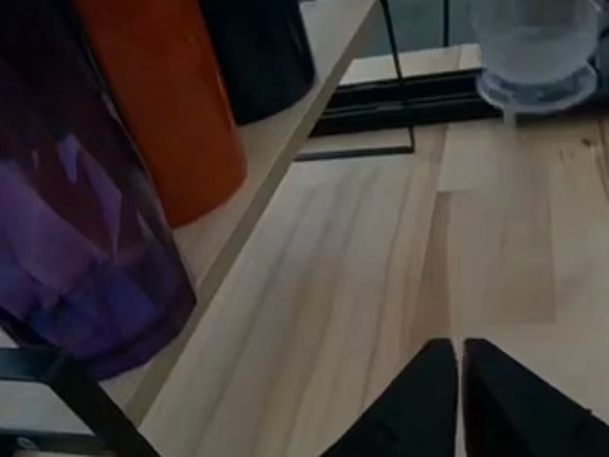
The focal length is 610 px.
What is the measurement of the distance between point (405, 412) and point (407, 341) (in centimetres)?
32.2

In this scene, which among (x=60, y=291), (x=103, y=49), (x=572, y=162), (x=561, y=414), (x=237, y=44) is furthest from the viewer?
(x=572, y=162)

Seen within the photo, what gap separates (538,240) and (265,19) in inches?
9.45

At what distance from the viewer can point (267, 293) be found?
0.471 meters

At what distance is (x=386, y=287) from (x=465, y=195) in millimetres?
117

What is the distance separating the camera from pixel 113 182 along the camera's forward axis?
0.206 m

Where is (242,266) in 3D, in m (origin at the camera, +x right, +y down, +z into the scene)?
(-0.048, 0.032, 0.507)

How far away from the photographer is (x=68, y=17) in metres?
0.195

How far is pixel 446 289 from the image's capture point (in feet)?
1.354

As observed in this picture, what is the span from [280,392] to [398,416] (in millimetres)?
325

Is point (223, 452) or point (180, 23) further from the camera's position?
point (223, 452)

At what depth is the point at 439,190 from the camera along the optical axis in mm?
509

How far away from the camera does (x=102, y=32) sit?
241mm

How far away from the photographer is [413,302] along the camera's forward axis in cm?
41.3

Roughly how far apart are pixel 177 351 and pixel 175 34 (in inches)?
4.87

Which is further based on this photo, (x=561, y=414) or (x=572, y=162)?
(x=572, y=162)

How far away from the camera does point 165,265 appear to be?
8.91 inches

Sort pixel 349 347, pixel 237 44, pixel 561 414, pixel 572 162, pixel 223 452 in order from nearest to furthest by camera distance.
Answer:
pixel 561 414
pixel 237 44
pixel 223 452
pixel 349 347
pixel 572 162

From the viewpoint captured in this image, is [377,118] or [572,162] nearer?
[572,162]

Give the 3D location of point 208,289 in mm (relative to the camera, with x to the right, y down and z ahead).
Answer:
(-37, 25, 252)

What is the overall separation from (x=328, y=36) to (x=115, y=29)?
220mm

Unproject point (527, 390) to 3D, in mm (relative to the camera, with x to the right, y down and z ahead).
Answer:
(30, 22, 77)

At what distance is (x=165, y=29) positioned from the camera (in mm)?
252
